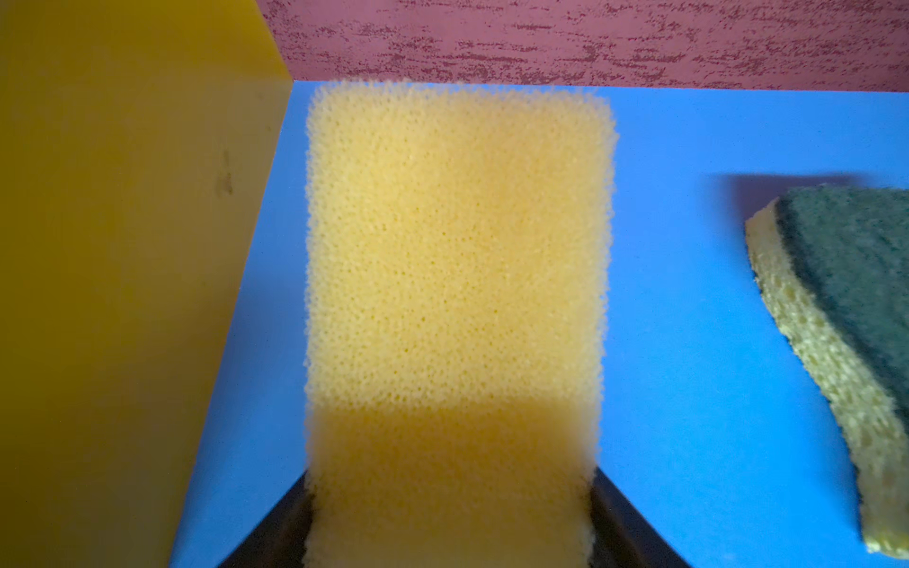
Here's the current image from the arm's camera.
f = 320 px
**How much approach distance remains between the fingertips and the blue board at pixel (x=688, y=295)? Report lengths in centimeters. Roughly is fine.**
Around 5cm

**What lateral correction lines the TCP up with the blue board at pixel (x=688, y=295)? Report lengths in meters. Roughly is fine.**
Right by 0.09m

